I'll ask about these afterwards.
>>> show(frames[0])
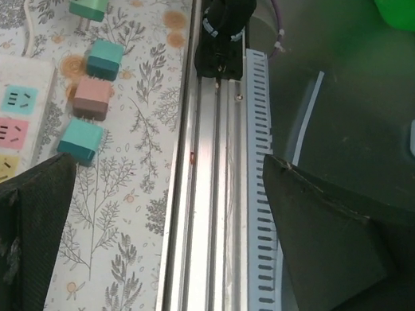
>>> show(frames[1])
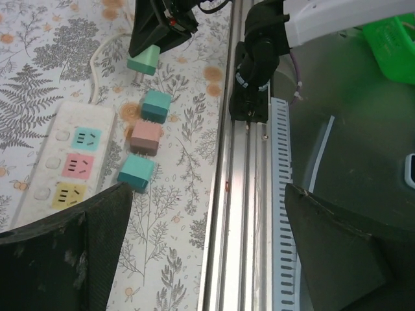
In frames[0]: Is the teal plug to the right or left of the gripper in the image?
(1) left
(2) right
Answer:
(1)
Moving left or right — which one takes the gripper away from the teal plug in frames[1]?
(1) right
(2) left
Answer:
(1)
